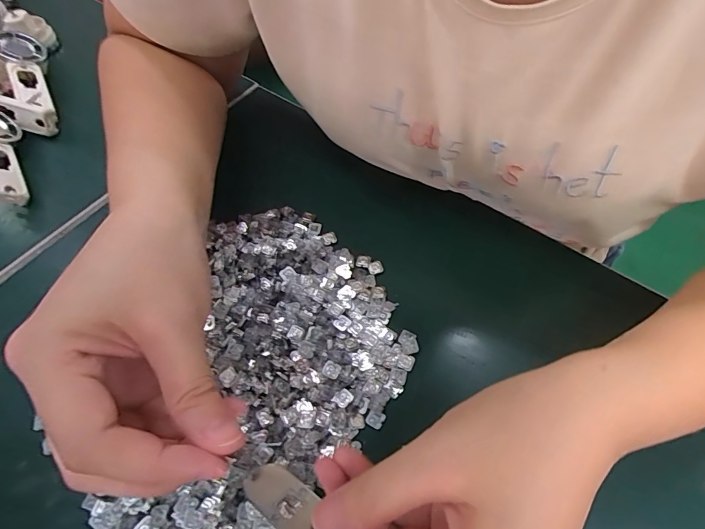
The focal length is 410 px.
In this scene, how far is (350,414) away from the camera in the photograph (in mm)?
250

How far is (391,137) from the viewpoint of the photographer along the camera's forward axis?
257 mm

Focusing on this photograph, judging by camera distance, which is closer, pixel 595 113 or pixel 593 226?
pixel 595 113

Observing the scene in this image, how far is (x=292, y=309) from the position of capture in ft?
0.926

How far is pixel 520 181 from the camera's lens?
0.235m

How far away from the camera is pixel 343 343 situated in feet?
0.893

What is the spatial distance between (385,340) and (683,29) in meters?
0.220

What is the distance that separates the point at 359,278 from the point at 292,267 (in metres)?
0.049

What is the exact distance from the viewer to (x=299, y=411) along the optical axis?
253mm

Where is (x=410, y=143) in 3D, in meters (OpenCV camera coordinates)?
(0.038, -0.077, 0.259)

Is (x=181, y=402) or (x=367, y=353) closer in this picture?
(x=181, y=402)

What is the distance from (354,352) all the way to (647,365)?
0.166 meters

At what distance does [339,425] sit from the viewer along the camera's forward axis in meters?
0.247

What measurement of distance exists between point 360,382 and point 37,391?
0.163m

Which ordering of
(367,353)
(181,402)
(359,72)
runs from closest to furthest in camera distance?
(181,402)
(359,72)
(367,353)

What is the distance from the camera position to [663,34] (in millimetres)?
159

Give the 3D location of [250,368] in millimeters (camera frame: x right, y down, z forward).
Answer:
(-62, 65, 261)

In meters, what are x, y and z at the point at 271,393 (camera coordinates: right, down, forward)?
(-0.048, 0.078, 0.255)

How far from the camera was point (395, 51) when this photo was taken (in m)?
0.224

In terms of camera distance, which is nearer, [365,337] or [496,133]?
[496,133]

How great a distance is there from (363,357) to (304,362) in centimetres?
3.8

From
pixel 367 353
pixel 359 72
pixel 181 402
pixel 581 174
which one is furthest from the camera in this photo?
pixel 367 353

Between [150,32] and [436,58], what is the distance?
0.647 ft
